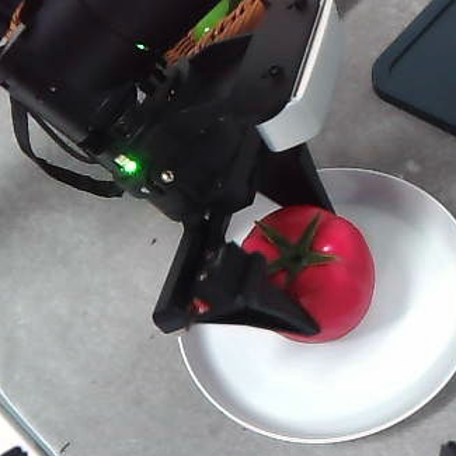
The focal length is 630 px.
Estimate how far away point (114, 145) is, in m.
0.268
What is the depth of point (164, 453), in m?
0.392
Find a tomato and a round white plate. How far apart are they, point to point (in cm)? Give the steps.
Tomato: pixel (317, 257), depth ≈ 33.8 cm
Round white plate: pixel (350, 387), depth ≈ 37.0 cm
Difference in the image plane ≈ 7.7 cm
Depth difference = 37.0 − 33.8 = 3.2 cm
Distance = √(difference in the image plane² + depth difference²) = √(7.7² + 3.2²) = 8.3 cm
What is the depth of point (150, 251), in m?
0.462
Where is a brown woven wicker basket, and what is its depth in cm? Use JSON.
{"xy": [246, 16], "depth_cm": 45.0}
